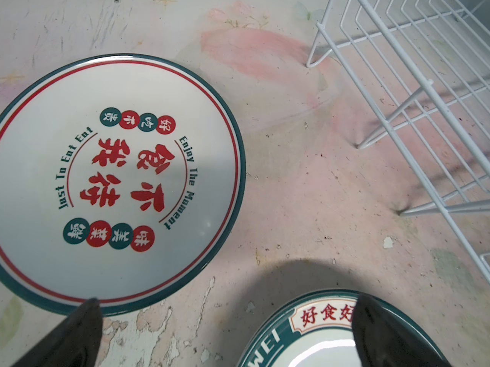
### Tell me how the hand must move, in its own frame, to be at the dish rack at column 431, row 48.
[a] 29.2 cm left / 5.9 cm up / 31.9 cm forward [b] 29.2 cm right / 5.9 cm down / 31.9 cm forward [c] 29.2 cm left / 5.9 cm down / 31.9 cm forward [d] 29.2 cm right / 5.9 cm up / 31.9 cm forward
[d] 29.2 cm right / 5.9 cm up / 31.9 cm forward

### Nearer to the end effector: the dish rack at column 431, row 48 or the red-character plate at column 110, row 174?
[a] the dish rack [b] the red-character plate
[b] the red-character plate

